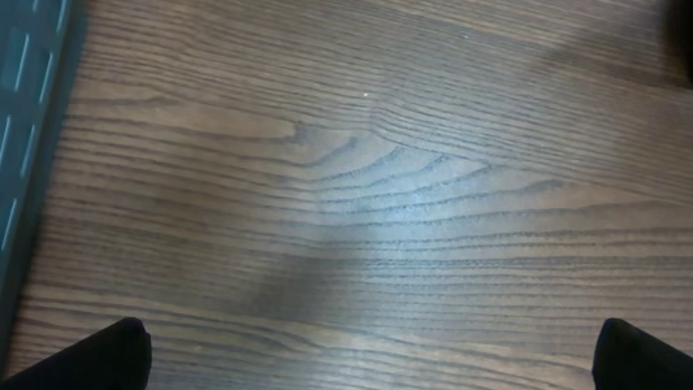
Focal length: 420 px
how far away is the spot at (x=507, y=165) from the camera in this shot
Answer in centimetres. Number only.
28.2
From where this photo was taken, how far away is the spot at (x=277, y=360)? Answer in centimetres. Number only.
26.2
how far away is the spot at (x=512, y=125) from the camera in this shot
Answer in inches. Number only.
11.2
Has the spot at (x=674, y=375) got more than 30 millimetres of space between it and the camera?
Yes.
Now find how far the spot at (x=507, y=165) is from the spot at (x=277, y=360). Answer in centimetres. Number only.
19.6
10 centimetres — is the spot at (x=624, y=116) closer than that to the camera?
No.
